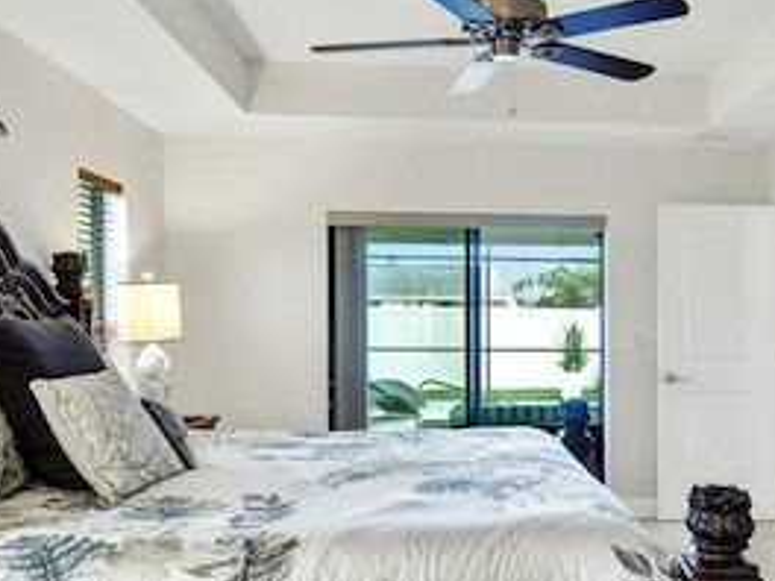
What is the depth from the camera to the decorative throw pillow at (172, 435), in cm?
293.8
